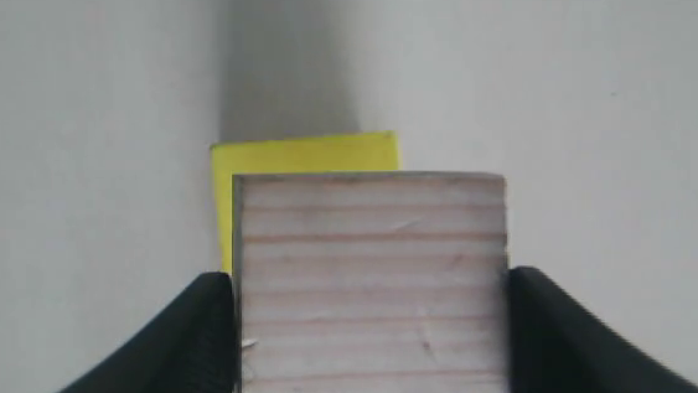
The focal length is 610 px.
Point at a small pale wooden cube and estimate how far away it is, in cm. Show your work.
Location: (370, 274)
Endpoints: (241, 320), (505, 313)
Size in the image = sqrt((505 - 241)^2 + (320 - 313)^2) = 264 px
True size ≈ 4.7 cm
Distance = focal length * true size / size in the image = 610 * 4.7 / 264 = 10.9 cm
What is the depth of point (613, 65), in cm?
38.1
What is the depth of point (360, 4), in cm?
35.7
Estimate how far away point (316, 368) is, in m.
0.105
